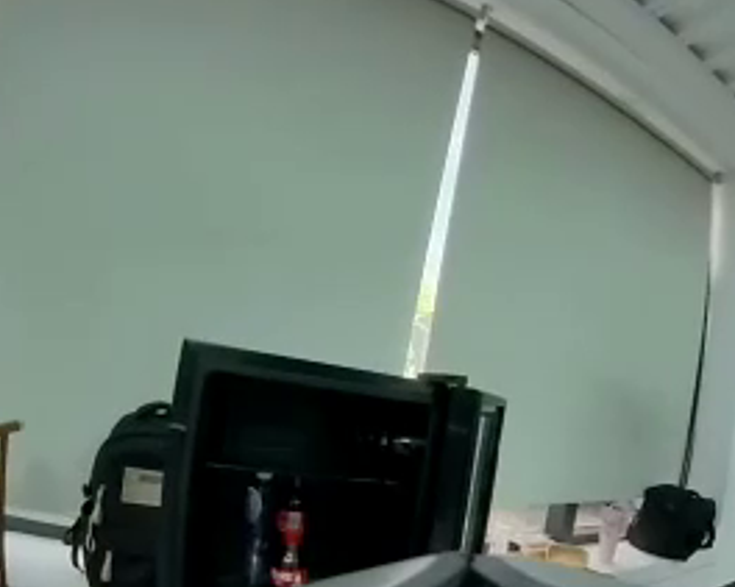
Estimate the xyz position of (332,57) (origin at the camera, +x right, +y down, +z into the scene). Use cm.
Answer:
(-14.7, -84.0, 145.4)

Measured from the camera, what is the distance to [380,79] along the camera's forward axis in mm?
1499

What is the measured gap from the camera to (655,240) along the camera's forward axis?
6.113 feet

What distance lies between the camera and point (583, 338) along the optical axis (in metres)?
1.632

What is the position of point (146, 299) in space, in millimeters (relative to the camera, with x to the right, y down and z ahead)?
(-635, 5, 1195)

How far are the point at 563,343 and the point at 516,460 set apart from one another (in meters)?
0.529

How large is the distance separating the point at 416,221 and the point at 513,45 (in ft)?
3.338

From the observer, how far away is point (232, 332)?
125.8 cm

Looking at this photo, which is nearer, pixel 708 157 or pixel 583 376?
pixel 583 376

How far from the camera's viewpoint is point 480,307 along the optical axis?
1.498 m

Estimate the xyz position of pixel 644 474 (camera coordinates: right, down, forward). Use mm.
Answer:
(1377, 907, 1686)

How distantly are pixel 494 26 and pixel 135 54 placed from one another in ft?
4.617

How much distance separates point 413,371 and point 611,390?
39.27 inches

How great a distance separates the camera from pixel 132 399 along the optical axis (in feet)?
3.784

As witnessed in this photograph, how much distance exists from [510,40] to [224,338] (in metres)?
1.704

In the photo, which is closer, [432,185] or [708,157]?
[432,185]

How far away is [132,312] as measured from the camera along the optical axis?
3.869 ft

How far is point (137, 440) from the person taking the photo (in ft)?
3.148

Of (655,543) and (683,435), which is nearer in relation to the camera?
(655,543)

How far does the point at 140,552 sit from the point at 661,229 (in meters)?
2.524

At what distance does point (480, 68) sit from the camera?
1638mm
